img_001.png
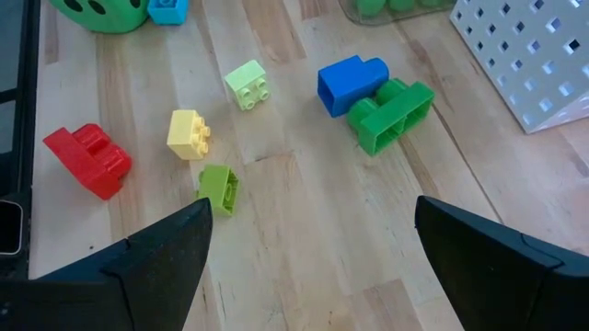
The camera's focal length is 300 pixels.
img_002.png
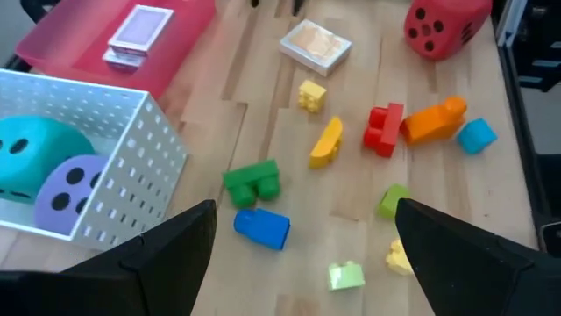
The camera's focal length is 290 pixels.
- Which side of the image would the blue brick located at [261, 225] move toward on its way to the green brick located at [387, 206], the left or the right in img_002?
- Right
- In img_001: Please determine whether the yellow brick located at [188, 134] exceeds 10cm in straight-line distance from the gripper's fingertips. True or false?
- True
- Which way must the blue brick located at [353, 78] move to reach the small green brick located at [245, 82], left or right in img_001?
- Left
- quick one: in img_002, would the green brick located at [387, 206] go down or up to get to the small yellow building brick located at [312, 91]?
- Up
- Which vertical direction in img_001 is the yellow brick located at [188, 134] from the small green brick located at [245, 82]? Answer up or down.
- Down
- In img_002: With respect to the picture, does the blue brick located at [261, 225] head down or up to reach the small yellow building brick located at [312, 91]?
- Up
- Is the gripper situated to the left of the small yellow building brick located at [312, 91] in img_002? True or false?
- True
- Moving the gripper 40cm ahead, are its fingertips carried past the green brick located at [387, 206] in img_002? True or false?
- True
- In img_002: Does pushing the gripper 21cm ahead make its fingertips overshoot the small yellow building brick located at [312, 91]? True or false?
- False
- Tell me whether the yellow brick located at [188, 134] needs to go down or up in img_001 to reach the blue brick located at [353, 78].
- Up
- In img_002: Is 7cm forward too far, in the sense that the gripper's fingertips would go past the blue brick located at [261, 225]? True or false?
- False
